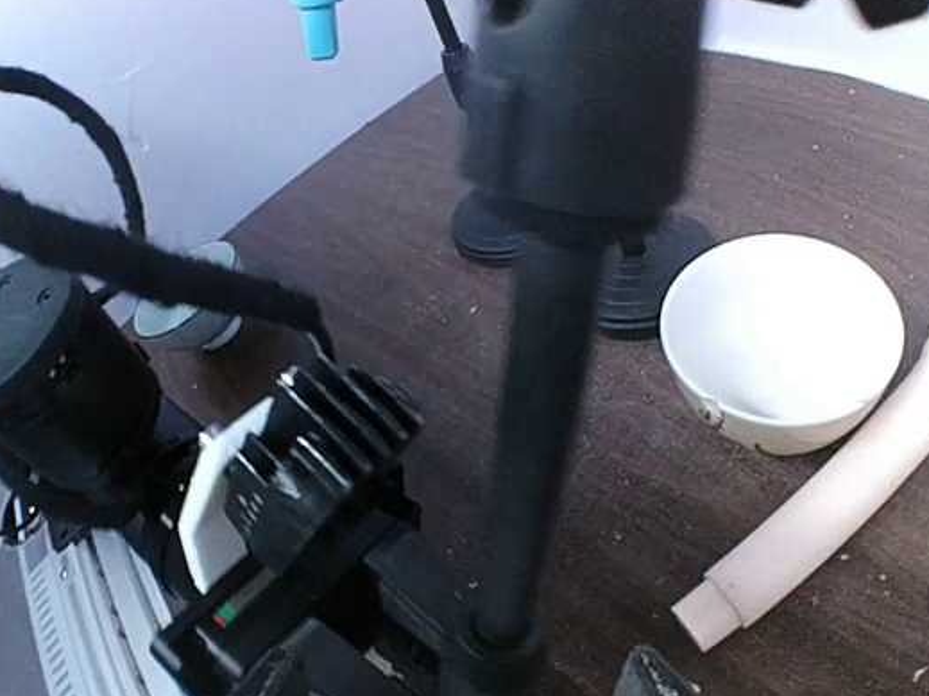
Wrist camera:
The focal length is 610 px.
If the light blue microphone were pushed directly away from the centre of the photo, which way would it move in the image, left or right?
Left
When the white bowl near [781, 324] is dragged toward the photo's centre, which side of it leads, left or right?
Left
